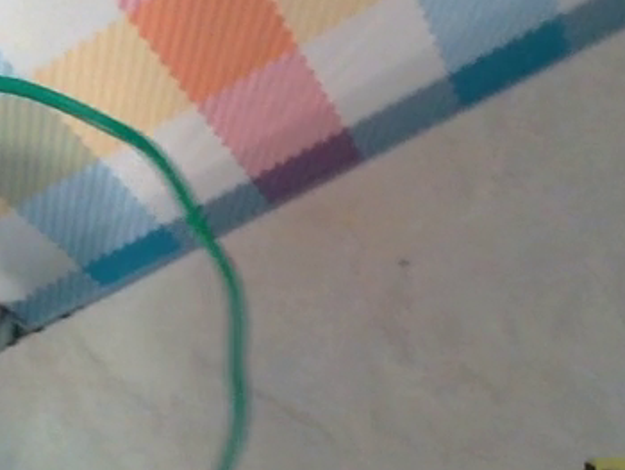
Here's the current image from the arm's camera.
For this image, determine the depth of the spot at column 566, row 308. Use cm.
The camera is 38.0 cm from the spot at column 566, row 308.
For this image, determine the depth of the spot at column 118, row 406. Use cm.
The camera is 47.2 cm from the spot at column 118, row 406.
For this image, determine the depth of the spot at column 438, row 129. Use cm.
The camera is 49.9 cm from the spot at column 438, row 129.
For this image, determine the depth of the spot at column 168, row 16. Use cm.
The camera is 46.6 cm from the spot at column 168, row 16.
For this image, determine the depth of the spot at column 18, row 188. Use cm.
The camera is 53.4 cm from the spot at column 18, row 188.
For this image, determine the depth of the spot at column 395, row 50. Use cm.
The camera is 52.6 cm from the spot at column 395, row 50.
